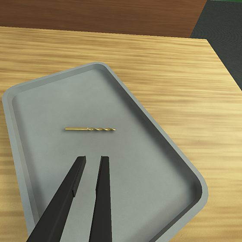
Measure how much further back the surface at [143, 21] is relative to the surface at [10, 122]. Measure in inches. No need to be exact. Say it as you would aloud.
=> Eight inches
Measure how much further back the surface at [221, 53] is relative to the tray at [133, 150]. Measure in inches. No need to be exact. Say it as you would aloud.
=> Seventy-three inches
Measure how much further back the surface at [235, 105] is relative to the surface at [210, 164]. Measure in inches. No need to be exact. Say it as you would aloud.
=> Two inches
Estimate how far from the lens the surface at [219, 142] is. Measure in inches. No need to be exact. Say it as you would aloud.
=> Six inches
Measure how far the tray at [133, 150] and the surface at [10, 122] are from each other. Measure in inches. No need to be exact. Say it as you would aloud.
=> Six inches
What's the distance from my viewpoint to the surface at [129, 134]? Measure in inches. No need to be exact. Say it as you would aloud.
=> Six inches
